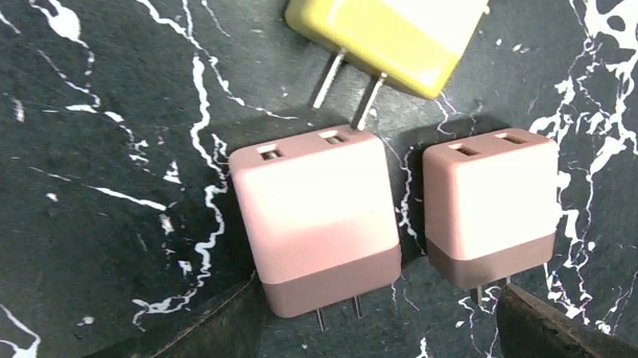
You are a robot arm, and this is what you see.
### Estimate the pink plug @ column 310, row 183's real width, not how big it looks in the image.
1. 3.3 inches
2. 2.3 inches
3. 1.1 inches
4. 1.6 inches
4

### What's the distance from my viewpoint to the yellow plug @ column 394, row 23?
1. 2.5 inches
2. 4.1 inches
2

